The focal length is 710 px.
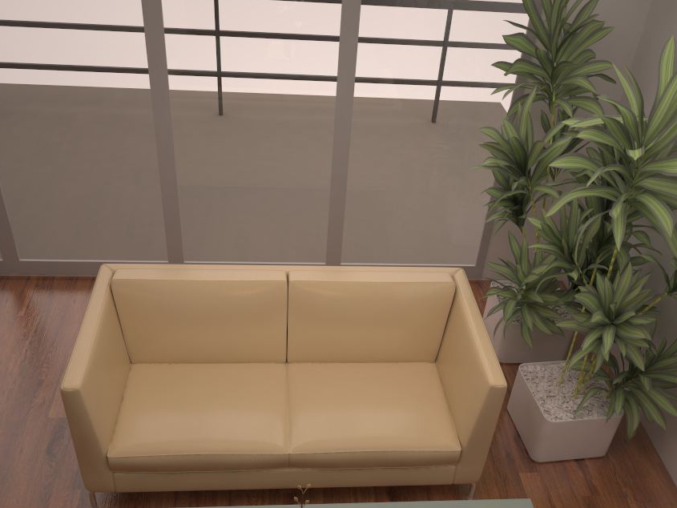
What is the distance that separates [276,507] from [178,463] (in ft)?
1.97

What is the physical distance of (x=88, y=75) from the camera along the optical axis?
392cm

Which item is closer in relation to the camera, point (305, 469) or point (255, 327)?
point (305, 469)

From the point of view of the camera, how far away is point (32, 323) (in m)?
4.20

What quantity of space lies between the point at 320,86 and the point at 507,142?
116cm

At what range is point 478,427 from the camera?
2.98 meters

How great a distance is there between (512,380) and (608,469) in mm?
744

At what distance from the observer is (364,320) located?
3.37m

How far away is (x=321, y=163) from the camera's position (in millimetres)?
4306

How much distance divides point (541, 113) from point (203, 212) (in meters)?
2.12

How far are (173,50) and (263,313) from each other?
1.55 meters

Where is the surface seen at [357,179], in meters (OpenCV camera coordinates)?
(0.12, -0.45, 4.38)

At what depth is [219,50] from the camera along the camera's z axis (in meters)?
3.90

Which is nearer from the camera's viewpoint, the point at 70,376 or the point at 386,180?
the point at 70,376

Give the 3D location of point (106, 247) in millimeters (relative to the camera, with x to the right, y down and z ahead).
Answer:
(-1463, -40, 4511)

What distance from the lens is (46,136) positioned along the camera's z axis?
4.08 m

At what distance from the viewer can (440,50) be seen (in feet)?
13.1

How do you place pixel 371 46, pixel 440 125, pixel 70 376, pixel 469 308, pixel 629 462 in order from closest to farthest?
pixel 70 376 < pixel 469 308 < pixel 629 462 < pixel 371 46 < pixel 440 125

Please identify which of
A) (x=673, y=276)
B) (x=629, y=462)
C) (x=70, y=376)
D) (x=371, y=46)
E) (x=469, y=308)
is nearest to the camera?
(x=70, y=376)

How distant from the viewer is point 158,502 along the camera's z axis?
3.19m

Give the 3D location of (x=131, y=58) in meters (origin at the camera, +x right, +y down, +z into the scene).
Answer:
(-1.10, -1.04, 3.89)

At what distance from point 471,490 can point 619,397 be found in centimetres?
83

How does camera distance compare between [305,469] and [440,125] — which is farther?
[440,125]
